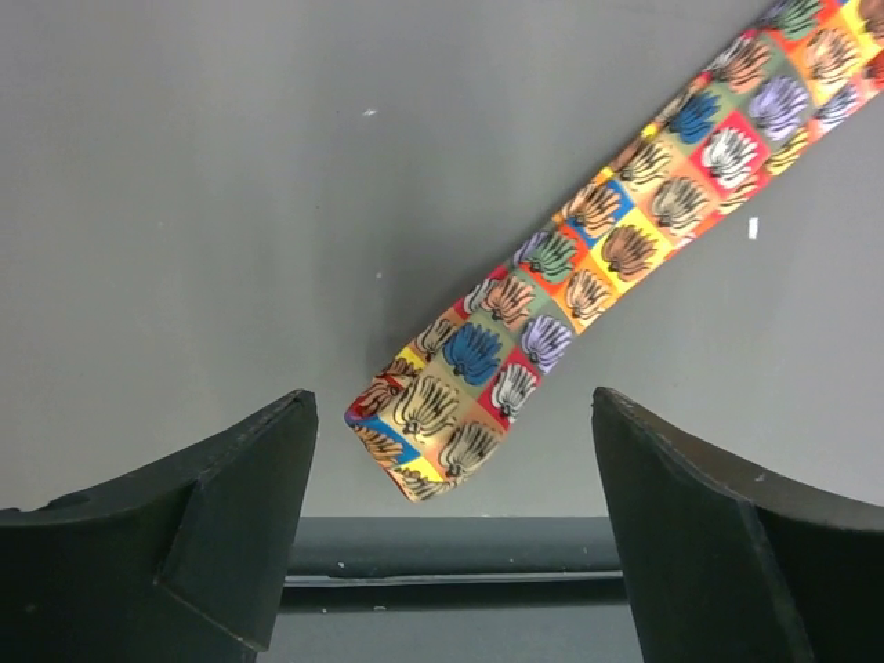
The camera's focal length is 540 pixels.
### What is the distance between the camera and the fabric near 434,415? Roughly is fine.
about 6 inches

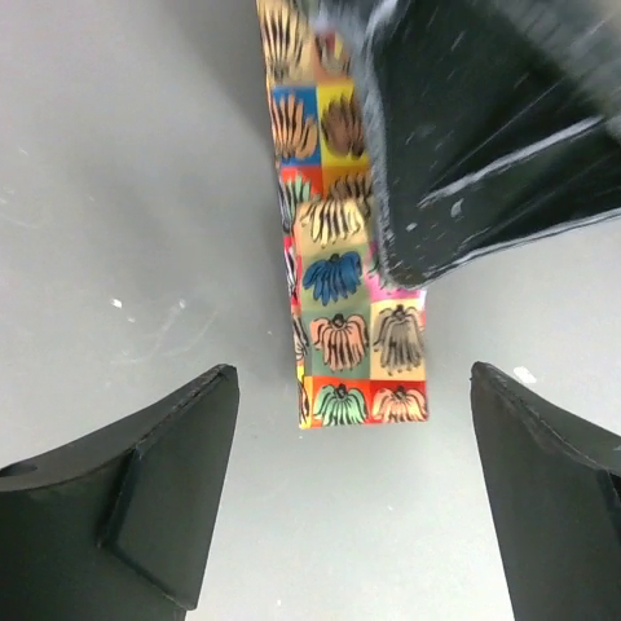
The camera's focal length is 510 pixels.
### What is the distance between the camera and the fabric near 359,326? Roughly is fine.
about 6 inches

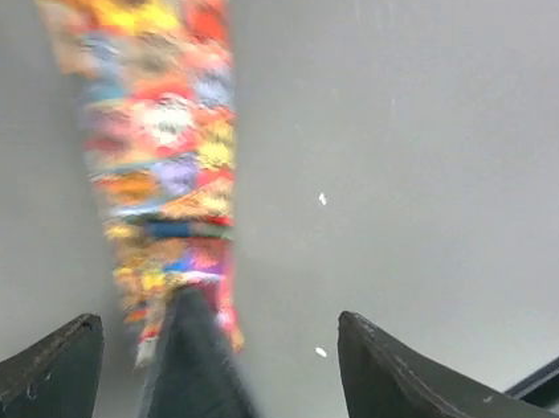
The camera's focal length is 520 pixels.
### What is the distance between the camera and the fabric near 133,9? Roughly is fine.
about 7 inches

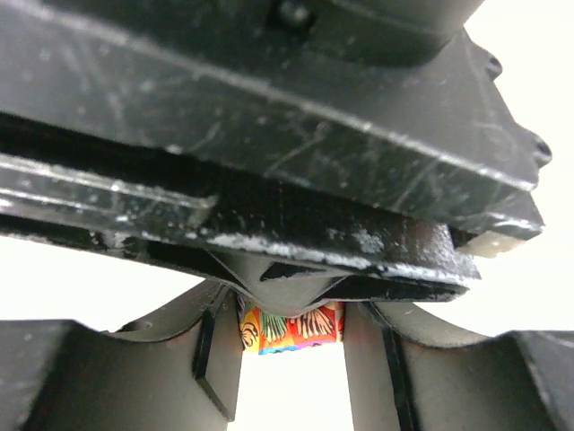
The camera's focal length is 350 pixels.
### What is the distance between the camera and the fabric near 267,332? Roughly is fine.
about 5 inches

